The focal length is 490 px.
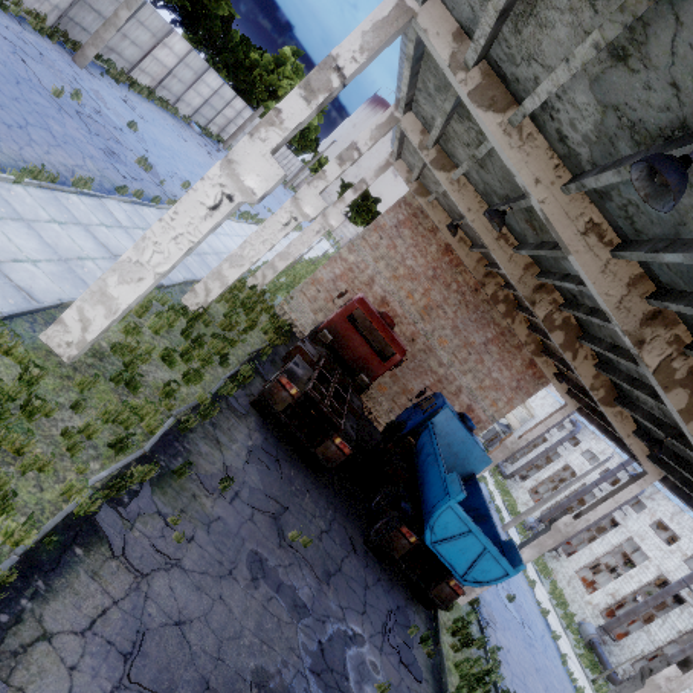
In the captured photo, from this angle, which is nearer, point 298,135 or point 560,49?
point 560,49

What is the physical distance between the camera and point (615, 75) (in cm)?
507

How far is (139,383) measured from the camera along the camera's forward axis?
943 cm

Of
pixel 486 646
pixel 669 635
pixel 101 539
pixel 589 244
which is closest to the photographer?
pixel 101 539

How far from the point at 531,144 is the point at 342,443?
825 centimetres

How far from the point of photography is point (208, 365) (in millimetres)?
12896

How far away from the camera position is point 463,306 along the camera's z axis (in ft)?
70.8

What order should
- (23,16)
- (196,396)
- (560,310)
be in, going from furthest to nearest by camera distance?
(23,16) > (560,310) > (196,396)

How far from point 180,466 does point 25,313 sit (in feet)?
11.7

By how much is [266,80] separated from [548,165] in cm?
4914

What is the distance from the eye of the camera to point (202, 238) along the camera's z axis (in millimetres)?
8201

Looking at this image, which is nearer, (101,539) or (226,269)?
(101,539)

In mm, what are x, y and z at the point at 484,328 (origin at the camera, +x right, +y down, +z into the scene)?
(6252, -698, 21693)

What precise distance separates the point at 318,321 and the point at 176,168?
10.3m

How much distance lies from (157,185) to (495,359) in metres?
15.6

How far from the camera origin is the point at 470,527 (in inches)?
460

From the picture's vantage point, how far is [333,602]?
390 inches

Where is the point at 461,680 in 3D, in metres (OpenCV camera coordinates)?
(3.08, 8.89, 11.89)

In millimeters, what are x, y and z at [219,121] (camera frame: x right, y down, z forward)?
(-9839, -17467, 41751)

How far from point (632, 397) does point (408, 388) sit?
34.9 ft

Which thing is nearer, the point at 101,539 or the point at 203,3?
the point at 101,539

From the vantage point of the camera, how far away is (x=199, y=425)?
1061 centimetres

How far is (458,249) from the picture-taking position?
2041cm
